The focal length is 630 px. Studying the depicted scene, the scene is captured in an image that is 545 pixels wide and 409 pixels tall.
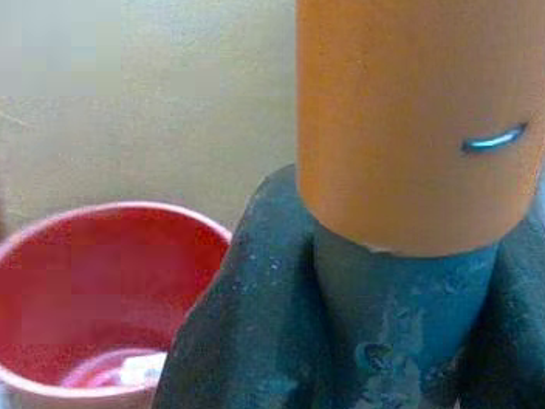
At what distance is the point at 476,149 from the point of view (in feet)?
0.175

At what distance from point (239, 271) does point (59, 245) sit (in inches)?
30.09

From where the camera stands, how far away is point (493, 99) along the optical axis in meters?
0.053

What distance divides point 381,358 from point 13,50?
0.674 metres

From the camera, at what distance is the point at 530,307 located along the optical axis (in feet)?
0.209

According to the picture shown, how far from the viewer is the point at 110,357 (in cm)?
89.4

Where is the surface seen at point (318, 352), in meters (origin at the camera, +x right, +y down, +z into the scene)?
(0.005, 0.016, 0.067)

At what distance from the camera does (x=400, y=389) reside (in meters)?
0.072

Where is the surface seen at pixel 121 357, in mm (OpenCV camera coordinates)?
(-204, 208, 896)

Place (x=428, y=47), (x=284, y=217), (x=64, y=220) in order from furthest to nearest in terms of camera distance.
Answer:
(x=64, y=220) → (x=284, y=217) → (x=428, y=47)

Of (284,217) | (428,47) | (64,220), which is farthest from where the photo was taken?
(64,220)

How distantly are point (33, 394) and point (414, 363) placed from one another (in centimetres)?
61.3

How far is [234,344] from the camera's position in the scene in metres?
0.062

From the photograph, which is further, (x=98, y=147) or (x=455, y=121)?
(x=98, y=147)

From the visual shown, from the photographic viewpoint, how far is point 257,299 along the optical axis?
0.066 meters

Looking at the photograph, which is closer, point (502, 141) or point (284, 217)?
point (502, 141)

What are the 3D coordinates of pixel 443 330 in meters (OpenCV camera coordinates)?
(0.018, 0.013, 0.066)

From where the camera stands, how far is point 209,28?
0.758m

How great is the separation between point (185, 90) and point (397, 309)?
2.515 ft

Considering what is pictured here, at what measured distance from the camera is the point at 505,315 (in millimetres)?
65

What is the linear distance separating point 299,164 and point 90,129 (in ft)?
2.454

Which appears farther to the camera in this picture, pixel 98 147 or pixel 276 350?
pixel 98 147
